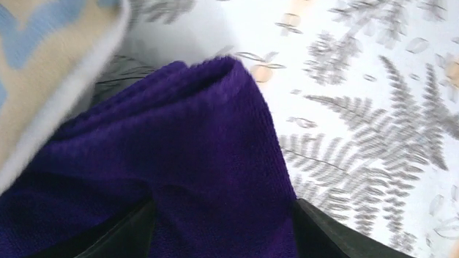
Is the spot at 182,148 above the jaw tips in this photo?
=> Yes.
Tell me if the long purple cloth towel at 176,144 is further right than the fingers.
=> No.
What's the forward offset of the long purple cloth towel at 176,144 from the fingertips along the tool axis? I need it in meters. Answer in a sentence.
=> For the fingertips to be even with the long purple cloth towel at 176,144, the arm must advance 0.009 m.
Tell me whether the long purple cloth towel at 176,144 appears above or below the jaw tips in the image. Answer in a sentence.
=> In the image, the long purple cloth towel at 176,144 is above the jaw tips.
